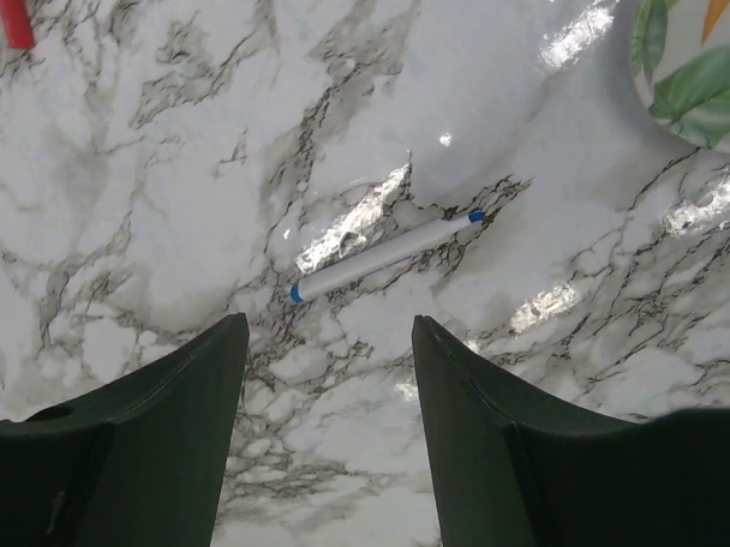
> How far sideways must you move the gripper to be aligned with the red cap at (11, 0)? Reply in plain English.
18.3 cm to the left to line up with the red cap at (11, 0).
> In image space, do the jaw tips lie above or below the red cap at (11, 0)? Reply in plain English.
In the frame, the jaw tips are below the red cap at (11, 0).
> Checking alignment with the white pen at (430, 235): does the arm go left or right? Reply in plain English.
Hmm, right.
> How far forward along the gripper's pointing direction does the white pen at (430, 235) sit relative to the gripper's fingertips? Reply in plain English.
About 8.4 cm, forward only.
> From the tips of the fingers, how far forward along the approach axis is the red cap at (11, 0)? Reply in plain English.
20.1 cm along the approach axis.
